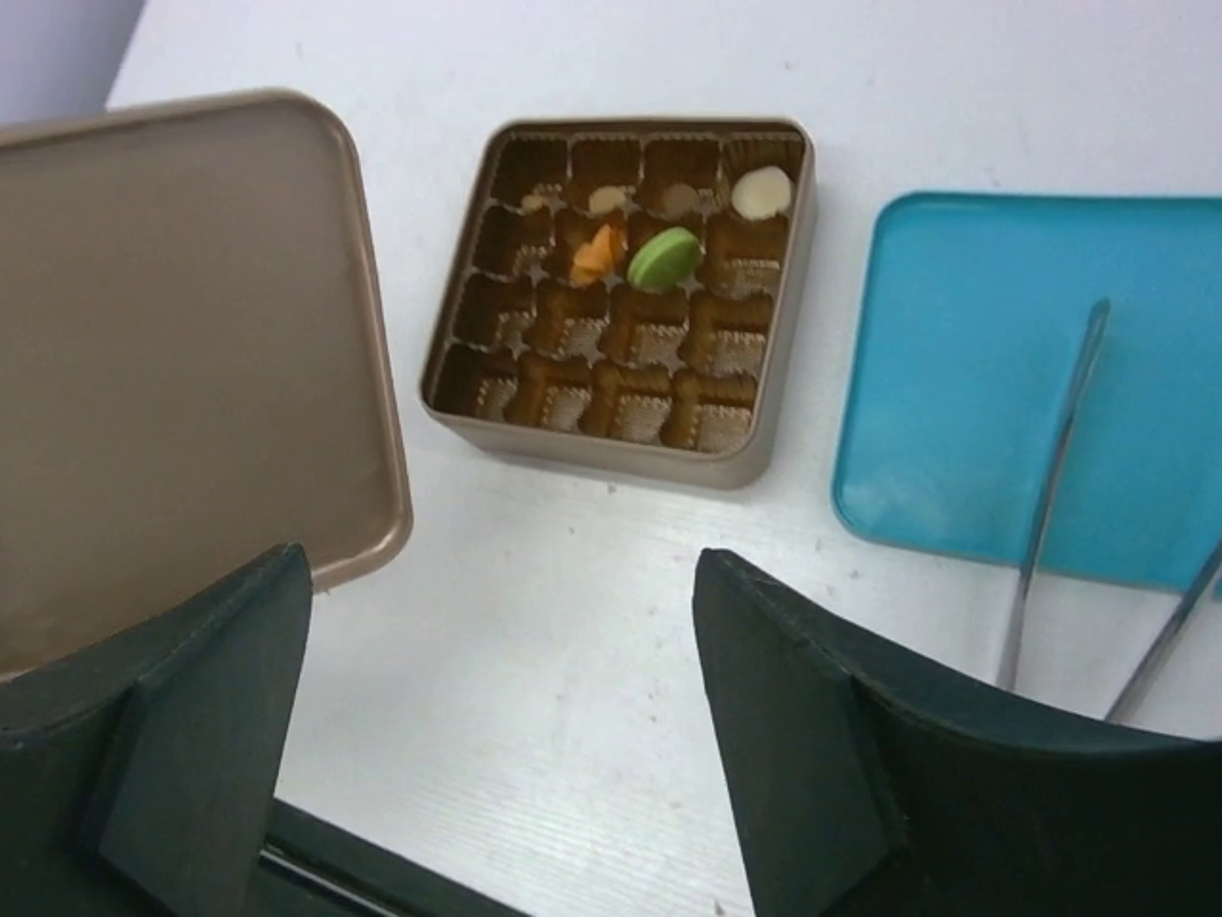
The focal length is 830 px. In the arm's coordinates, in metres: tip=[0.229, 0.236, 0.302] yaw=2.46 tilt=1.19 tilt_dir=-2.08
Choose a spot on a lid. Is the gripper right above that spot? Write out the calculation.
Lid: at (52, 342)
Going straight down, the gripper lands at: (731, 648)
Error right in the image ≈ -0.153 m
Error up in the image ≈ 0.076 m
Image right, in the arm's axes = (cos(yaw), sin(yaw)) = (cos(2.46), sin(2.46)) = (-0.777, 0.630)
Image up, in the arm's axes = (-sin(yaw), cos(yaw)) = (-0.630, -0.777)
Move = error right × image right + error up × image up = -0.153 × (-0.777, 0.630) + 0.076 × (-0.630, -0.777) = (0.071, -0.155) m
New position = tip + move = (0.229, 0.236) + (0.071, -0.155) = (0.300, 0.081) m
Length of the move = √(0.071² + (-0.155)²) = 0.170 m
Lined up (within 0.02 m)? 0.170 ≥ 0.02, so no
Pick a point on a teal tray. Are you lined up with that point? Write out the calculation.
Teal tray: at (995, 266)
Going straight down, the gripper lands at: (731, 648)
Error right in the image ≈ 0.144 m
Error up in the image ≈ 0.184 m
Image right, in the arm's axes = (cos(yaw), sin(yaw)) = (cos(2.46), sin(2.46)) = (-0.777, 0.630)
Image up, in the arm's axes = (-sin(yaw), cos(yaw)) = (-0.630, -0.777)
Move = error right × image right + error up × image up = 0.144 × (-0.777, 0.630) + 0.184 × (-0.630, -0.777) = (-0.228, -0.052) m
New position = tip + move = (0.229, 0.236) + (-0.228, -0.052) = (0.001, 0.184) m
Length of the move = √((-0.228)² + (-0.052)²) = 0.234 m
Lined up (within 0.02 m)? 0.234 ≥ 0.02, so no
